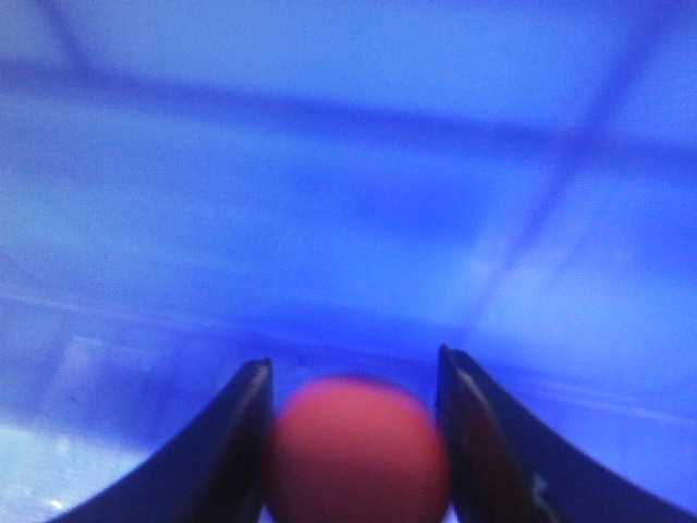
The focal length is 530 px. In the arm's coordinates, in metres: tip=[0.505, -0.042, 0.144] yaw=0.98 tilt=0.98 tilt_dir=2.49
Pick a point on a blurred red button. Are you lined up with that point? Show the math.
Blurred red button: at (357, 452)
Going straight down, the gripper lands at: (358, 396)
Offset right in the image ≈ -0.002 m
Offset up in the image ≈ -0.015 m
Image right, in the arm's axes = (cos(yaw), sin(yaw)) = (cos(0.98), sin(0.98)) = (0.557, 0.830)
Image up, in the arm's axes = (-sin(yaw), cos(yaw)) = (-0.830, 0.557)
Move = offset right · image right + offset up · image up = -0.002 · (0.557, 0.830) + (-0.015) · (-0.830, 0.557) = (0.011, -0.010) m
Goal = tip + move = (0.505, -0.042) + (0.011, -0.010) = (0.516, -0.052) m
Distance to move = √(0.011² + (-0.010)²) = 0.015 m
Lined up (within 0.02 m)? 0.015 < 0.02, so yes
